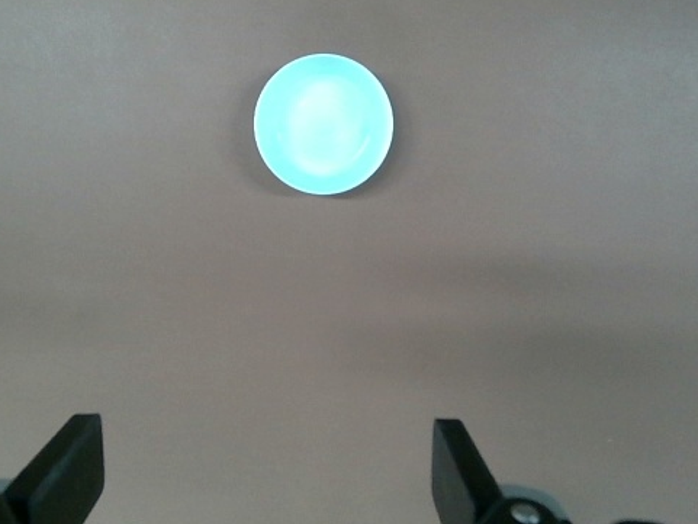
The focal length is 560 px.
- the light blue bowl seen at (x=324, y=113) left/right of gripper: right
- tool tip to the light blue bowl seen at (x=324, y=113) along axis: 37.4 centimetres
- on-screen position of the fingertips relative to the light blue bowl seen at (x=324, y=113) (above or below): below
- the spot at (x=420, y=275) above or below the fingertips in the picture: above
